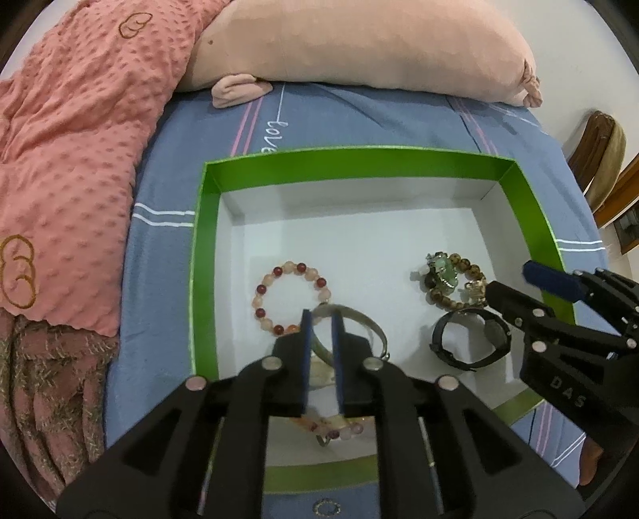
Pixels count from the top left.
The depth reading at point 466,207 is 22.0 centimetres.
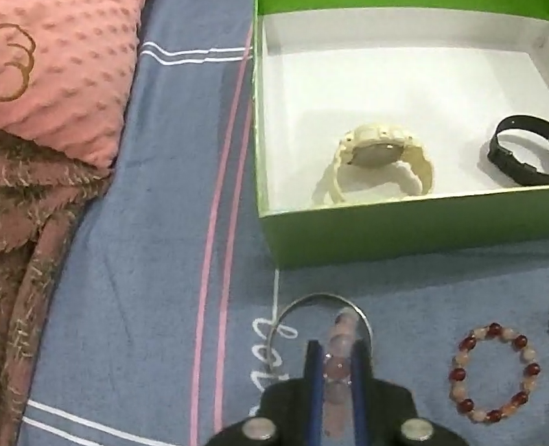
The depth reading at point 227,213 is 25.3 centimetres.
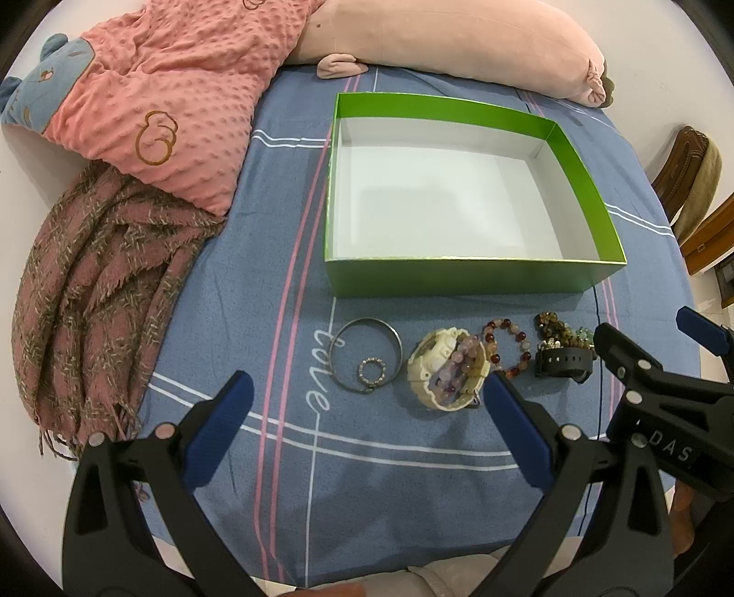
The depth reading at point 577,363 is 17.4 centimetres.
